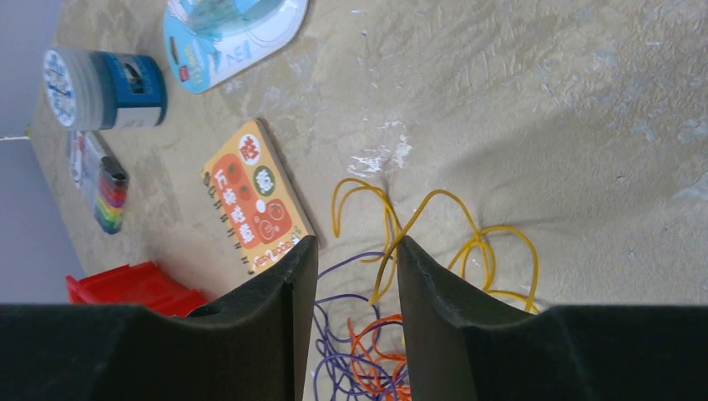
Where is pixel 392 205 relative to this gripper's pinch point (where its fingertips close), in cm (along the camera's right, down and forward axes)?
(2.0, -1.6, 6.0)

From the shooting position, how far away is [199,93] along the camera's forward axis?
0.29 metres

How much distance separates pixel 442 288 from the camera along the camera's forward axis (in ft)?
0.29

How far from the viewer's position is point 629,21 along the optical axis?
0.13 meters

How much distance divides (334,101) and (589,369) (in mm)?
205

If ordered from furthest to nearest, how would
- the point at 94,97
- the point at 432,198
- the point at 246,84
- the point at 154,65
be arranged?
the point at 154,65 > the point at 94,97 > the point at 246,84 > the point at 432,198

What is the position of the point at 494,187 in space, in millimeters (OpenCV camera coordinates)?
(64, -9, 174)

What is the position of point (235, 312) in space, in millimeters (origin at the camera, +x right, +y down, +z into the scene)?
(-25, 21, 73)

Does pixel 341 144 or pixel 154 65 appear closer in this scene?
pixel 341 144

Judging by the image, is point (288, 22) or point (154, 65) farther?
point (154, 65)

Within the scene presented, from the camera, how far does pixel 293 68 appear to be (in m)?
0.23

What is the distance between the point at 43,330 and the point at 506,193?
0.17 metres

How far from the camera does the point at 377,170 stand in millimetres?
211

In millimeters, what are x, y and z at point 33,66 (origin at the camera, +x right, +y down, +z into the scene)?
(-452, -194, 496)

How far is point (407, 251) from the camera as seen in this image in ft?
0.40

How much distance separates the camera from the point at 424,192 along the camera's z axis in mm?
196

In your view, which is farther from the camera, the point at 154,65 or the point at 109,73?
the point at 154,65

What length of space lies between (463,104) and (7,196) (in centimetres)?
77.7

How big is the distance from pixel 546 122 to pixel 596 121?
0.02 meters

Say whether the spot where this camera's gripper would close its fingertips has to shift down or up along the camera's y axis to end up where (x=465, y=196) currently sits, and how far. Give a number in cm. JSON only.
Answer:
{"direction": "up", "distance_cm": 2.0}

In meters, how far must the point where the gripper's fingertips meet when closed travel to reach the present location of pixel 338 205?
0.09

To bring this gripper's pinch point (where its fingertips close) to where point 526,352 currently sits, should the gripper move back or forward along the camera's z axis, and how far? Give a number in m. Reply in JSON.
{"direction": "back", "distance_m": 0.109}

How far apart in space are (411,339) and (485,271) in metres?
0.09

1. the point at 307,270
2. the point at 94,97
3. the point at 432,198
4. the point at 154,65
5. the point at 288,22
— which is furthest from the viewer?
the point at 154,65

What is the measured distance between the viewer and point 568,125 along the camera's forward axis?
0.491 ft

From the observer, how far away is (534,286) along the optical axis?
0.567ft

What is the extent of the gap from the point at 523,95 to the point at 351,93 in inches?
3.67
